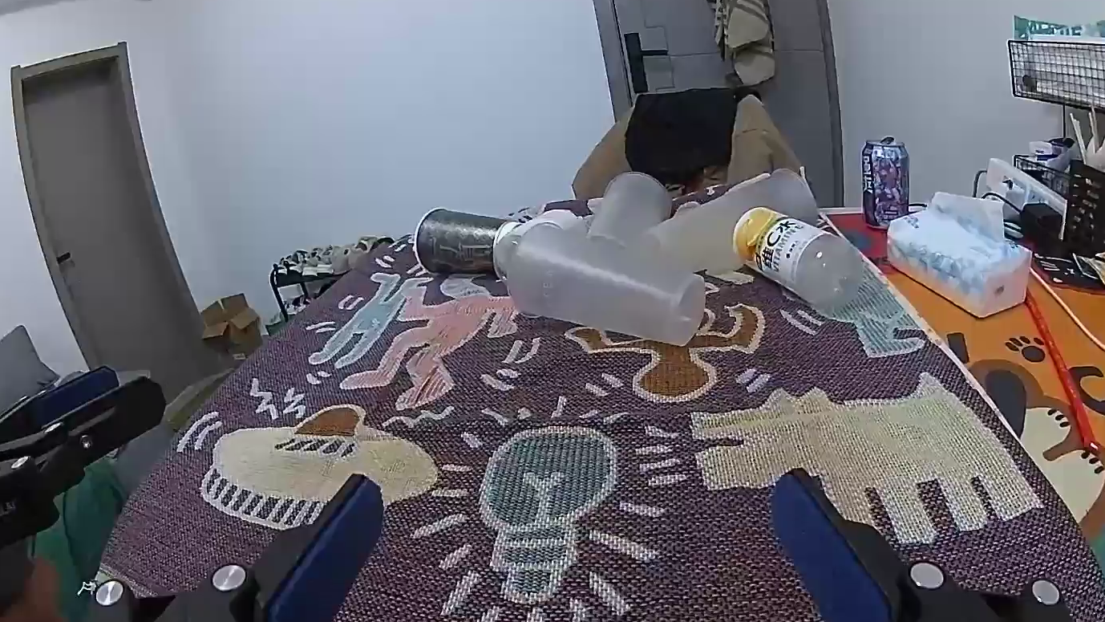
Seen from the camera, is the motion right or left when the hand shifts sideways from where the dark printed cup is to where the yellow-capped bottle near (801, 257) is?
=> right
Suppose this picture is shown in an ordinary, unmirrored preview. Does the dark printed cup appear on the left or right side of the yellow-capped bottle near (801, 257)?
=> left
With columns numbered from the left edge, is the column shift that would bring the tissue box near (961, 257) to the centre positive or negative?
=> negative
